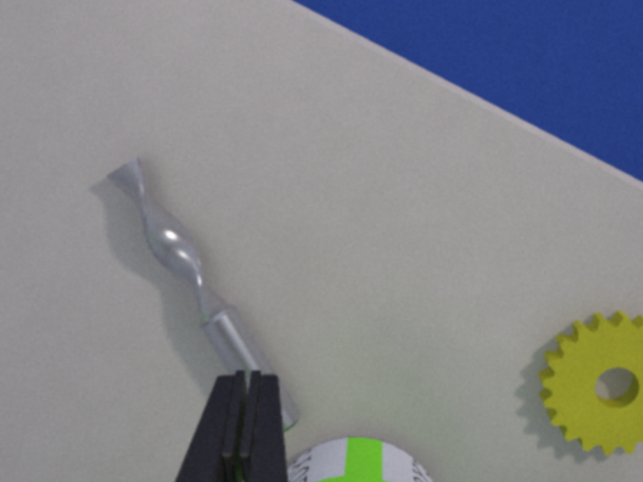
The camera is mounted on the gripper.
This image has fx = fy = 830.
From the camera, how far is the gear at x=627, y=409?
About 9.7 in.

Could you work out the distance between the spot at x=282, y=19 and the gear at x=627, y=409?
About 6.1 in.

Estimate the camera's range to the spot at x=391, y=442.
About 10.3 in.

